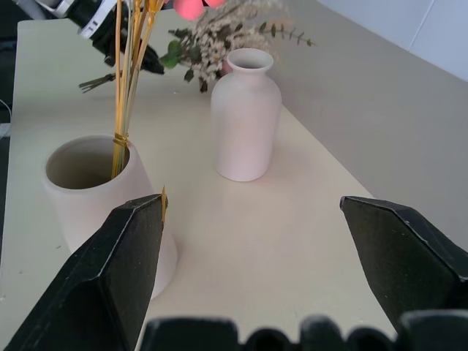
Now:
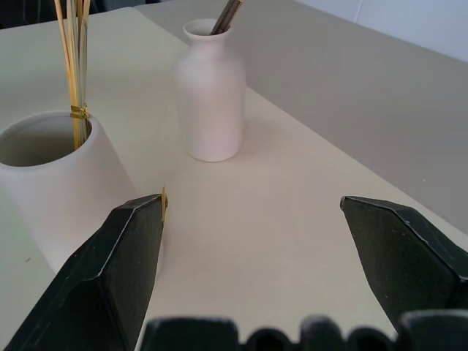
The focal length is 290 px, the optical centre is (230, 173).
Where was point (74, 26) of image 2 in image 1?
[127, 70]
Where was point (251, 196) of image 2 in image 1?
[269, 221]
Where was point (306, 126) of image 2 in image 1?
[335, 156]
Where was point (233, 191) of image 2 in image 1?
[252, 214]
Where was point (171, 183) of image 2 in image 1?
[196, 196]
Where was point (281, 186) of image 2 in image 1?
[299, 216]
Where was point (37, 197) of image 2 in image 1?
[77, 212]
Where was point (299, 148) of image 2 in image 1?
[325, 178]
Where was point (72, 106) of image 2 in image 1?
[116, 133]
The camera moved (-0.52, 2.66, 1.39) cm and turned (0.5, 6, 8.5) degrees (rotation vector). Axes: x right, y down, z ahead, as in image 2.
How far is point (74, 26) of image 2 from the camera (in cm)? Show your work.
In image 1: (127, 70)
Lens distortion: small
Without the rotation = (127, 70) rotated by (-0.5, -6, -8.5) degrees = (77, 87)
Disparity in y = 87 - 26 = 61 px
Pixels from centre = 87 - 173 = -86 px
Depth = (focal length * move down - pixels from centre * move ahead) / disparity = (290 * 2.66 - (-86) * 1.39) / 61 = (771.4 - (-119.54)) / 61 = 890.94 / 61 = 14.6 cm
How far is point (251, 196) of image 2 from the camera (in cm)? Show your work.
In image 1: (269, 221)
Lens distortion: small
Without the rotation = (269, 221) rotated by (-0.5, -6, -8.5) degrees = (245, 219)
Disparity in y = 219 - 196 = 23 px
Pixels from centre = 219 - 173 = 46 px
Depth = (focal length * move down - pixels from centre * move ahead) / disparity = (290 * 2.66 - 46 * 1.39) / 23 = (771.4 - 63.94) / 23 = 707.46 / 23 = 30.8 cm
